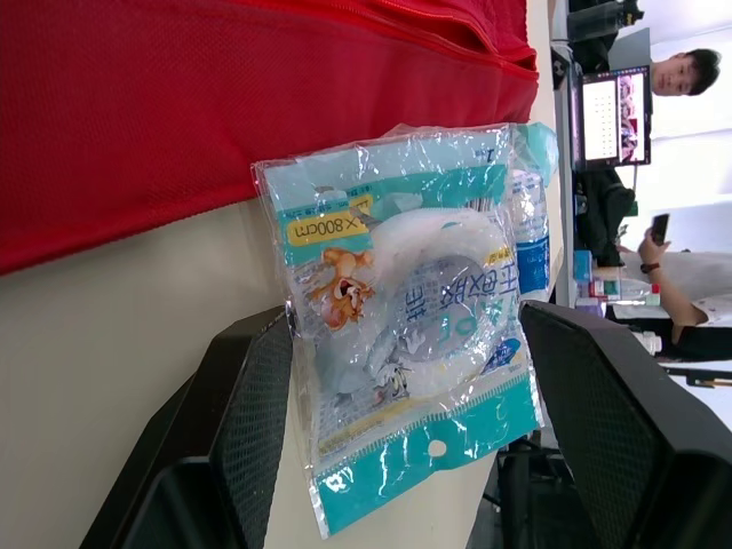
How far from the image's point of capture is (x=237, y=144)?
0.086 m

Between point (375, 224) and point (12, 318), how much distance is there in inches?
2.89

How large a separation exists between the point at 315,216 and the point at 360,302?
0.93 inches

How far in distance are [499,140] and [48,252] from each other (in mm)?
115

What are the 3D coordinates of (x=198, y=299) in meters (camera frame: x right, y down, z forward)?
(-0.032, 0.004, 0.083)

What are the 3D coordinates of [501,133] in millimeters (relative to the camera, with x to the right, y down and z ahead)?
(39, -42, 132)

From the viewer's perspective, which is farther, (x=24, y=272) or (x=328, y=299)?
(x=328, y=299)

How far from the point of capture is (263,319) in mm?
94

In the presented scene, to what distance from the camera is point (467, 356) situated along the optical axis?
13.1 cm

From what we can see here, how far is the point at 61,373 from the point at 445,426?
0.105 meters

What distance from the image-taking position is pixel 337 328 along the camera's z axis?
107 mm

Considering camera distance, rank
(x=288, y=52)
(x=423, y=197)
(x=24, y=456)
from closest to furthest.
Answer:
(x=24, y=456) → (x=288, y=52) → (x=423, y=197)

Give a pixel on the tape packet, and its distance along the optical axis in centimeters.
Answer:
(400,275), 11.4 centimeters

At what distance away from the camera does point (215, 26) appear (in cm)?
7.5

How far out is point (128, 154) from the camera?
0.068m

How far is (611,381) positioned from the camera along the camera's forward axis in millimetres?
65

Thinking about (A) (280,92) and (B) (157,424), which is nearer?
(B) (157,424)

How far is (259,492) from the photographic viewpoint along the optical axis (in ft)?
0.242
